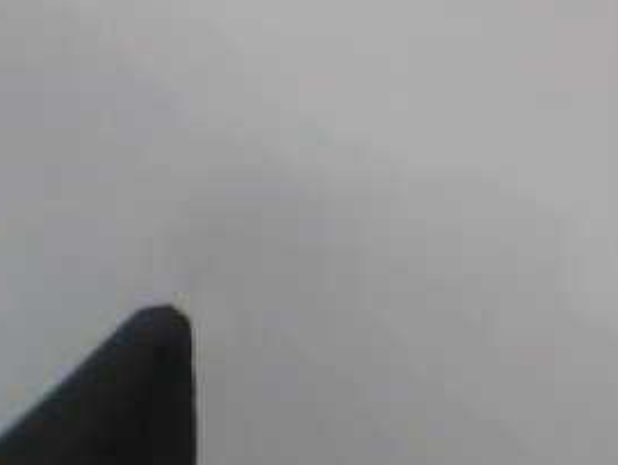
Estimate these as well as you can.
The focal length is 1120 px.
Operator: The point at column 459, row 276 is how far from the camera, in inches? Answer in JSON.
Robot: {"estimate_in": 10.6}
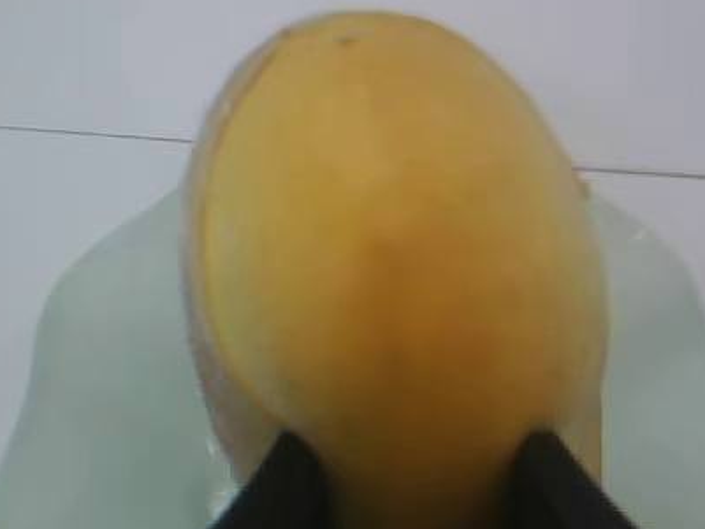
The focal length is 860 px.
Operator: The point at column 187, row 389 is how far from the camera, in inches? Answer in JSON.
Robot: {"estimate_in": 11.5}
